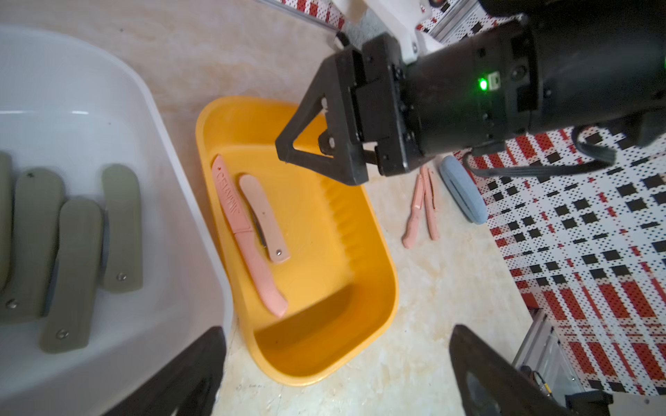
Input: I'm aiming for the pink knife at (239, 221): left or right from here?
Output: Left for the pink knife at (239, 221).
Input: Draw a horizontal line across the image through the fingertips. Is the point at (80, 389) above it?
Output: No.
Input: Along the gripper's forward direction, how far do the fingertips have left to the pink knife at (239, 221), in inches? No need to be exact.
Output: 6 inches forward.
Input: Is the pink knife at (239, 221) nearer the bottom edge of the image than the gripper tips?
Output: No.
